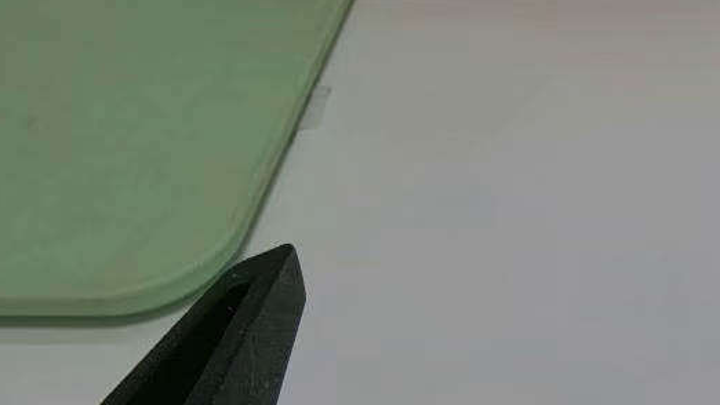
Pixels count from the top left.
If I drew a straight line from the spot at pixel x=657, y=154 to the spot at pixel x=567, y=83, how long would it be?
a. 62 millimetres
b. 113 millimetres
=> a
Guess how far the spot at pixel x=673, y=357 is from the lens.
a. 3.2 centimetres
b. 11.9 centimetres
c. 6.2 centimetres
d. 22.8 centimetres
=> d
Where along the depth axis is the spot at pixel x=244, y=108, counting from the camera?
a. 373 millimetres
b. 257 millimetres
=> a
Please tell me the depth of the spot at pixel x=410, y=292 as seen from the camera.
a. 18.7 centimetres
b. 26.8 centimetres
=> b
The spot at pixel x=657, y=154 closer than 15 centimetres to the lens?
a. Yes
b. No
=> b
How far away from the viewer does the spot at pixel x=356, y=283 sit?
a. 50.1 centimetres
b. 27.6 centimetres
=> b
